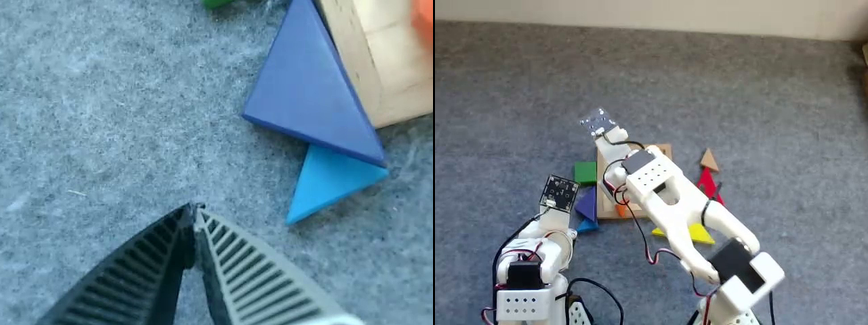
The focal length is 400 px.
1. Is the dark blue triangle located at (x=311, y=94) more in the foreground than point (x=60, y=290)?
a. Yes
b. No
a.
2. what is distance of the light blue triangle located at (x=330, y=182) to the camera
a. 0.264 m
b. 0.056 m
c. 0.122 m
c.
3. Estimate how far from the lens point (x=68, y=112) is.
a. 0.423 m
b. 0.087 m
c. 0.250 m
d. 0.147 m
d.
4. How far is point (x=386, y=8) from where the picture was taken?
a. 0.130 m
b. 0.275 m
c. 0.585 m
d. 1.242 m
a.
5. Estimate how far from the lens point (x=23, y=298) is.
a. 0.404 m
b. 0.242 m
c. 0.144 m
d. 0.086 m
c.
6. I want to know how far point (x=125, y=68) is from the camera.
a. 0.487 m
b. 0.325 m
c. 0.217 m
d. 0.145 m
d.
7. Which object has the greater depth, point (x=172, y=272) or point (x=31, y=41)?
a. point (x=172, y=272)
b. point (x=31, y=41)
b.
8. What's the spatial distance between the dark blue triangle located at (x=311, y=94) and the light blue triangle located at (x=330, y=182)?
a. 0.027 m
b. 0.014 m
a.
